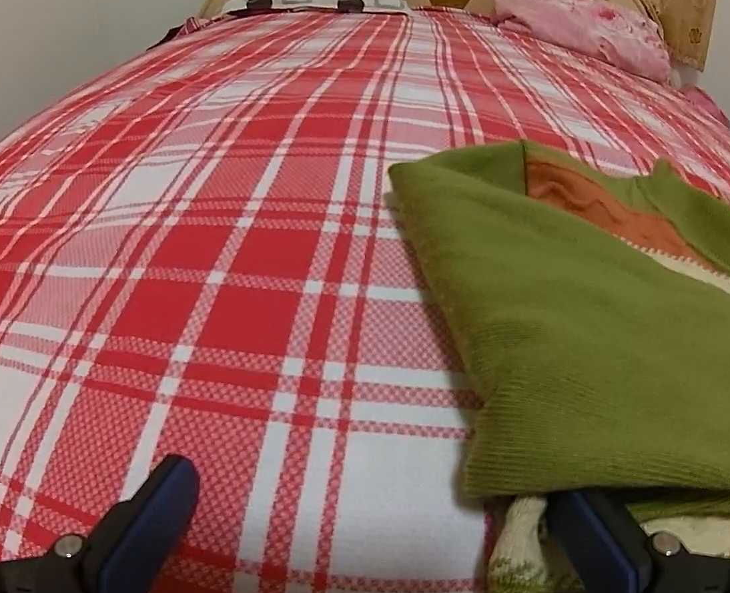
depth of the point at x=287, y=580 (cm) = 8
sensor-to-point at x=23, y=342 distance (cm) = 13
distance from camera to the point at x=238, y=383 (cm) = 13
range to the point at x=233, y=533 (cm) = 9
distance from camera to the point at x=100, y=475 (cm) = 10
